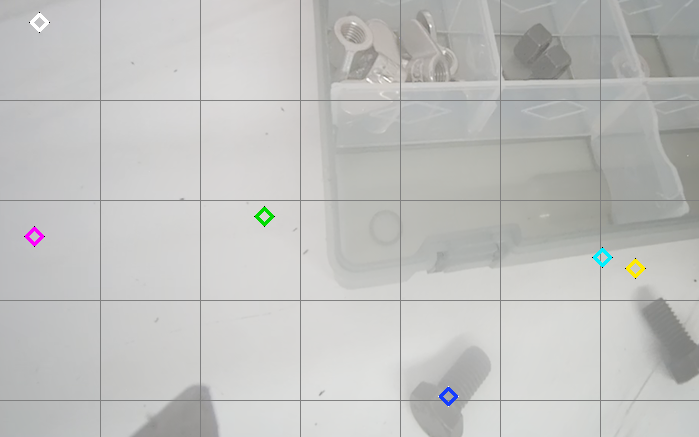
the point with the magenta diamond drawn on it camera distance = 24.0 centimeters
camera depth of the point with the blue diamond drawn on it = 21.0 centimeters
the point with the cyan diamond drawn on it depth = 25.0 centimeters
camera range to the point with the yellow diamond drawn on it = 24.9 centimeters
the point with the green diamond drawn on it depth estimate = 24.7 centimeters
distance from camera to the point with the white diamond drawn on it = 26.6 centimeters
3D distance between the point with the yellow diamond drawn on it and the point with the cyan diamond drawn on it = 1.9 centimeters
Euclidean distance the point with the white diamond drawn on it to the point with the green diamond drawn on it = 13.6 centimeters
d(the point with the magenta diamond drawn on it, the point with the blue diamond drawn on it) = 17.3 centimeters
